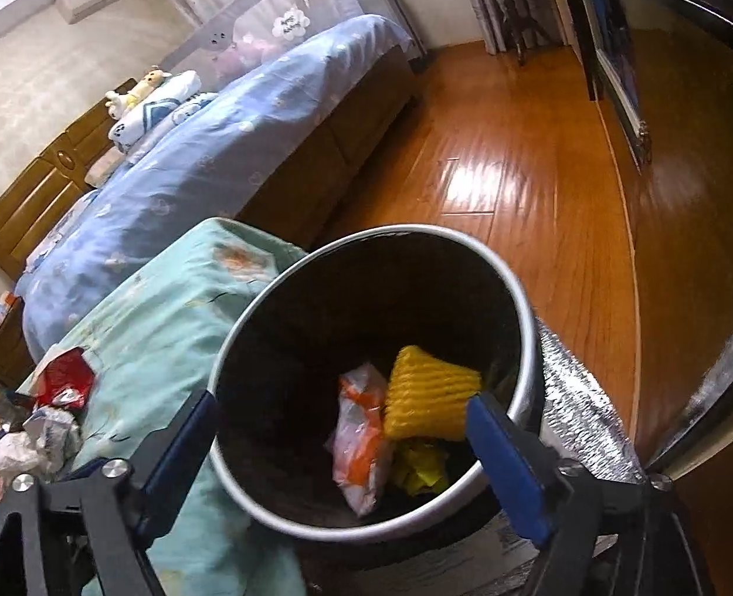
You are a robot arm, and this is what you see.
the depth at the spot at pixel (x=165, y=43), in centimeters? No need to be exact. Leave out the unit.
216
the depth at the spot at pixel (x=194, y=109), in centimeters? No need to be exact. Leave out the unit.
148
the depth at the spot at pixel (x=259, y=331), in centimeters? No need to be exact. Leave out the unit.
26
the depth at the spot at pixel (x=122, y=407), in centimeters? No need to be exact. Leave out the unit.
23
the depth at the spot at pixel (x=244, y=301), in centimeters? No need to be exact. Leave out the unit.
31
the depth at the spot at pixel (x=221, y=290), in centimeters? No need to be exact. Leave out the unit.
30
